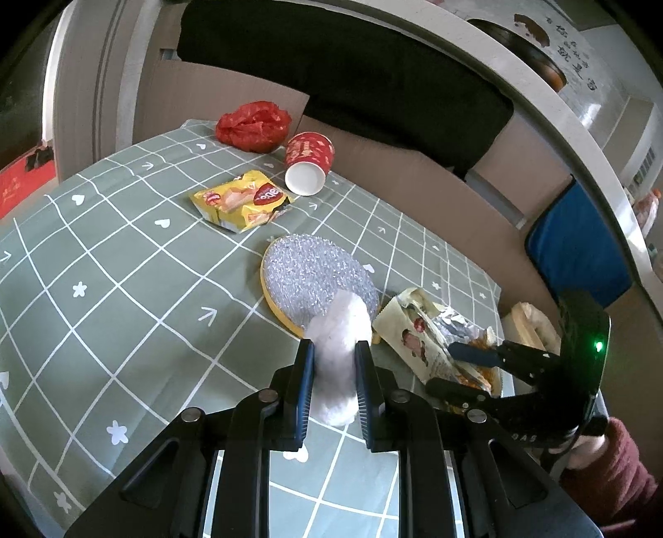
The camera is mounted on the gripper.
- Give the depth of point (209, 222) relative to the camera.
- About 210 millimetres
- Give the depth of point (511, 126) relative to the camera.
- About 269 millimetres
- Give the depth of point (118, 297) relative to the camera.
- About 127 millimetres
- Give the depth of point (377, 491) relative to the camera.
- About 121 millimetres
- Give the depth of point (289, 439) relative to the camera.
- About 62 millimetres
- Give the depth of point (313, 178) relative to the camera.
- About 295 millimetres
